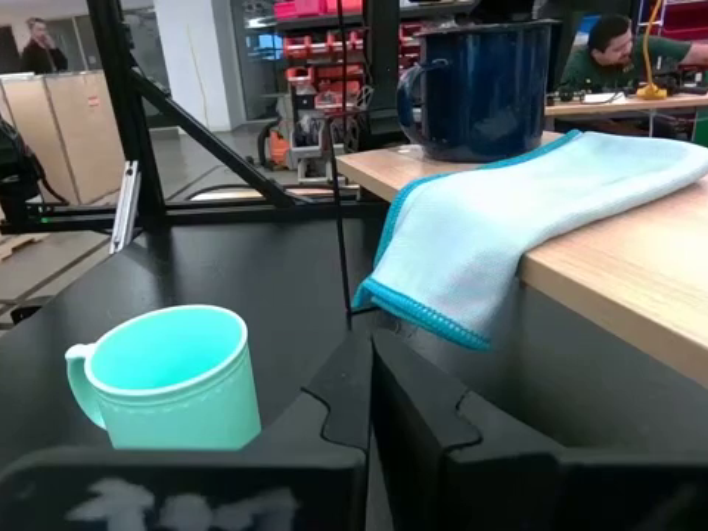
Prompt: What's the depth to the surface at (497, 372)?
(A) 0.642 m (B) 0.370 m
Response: (B) 0.370 m

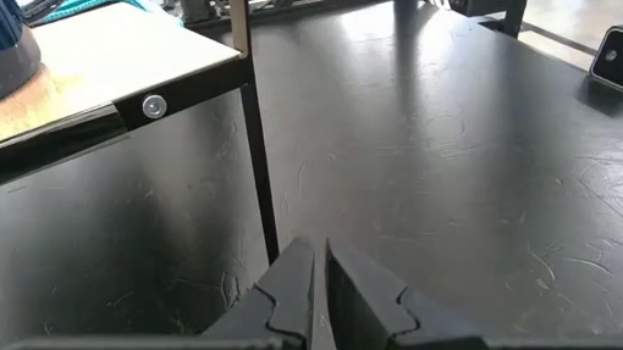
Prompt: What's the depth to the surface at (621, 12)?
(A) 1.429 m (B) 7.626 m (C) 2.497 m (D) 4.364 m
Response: (C) 2.497 m

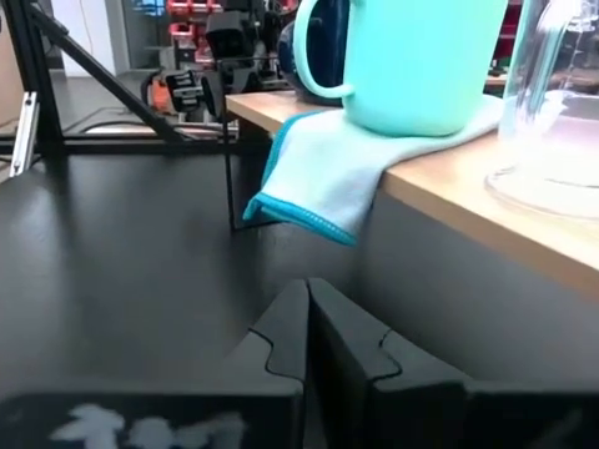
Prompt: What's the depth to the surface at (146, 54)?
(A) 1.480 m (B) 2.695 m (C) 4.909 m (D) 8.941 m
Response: (C) 4.909 m

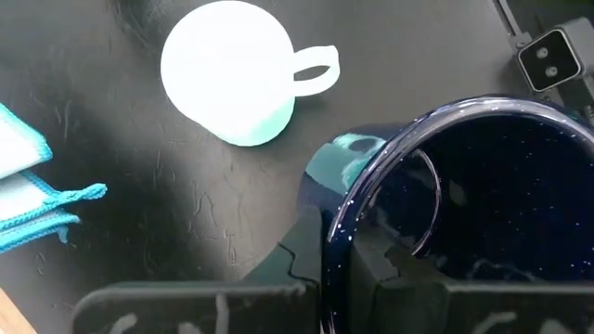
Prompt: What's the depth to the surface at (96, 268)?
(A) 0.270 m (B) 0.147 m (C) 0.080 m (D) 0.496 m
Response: (A) 0.270 m

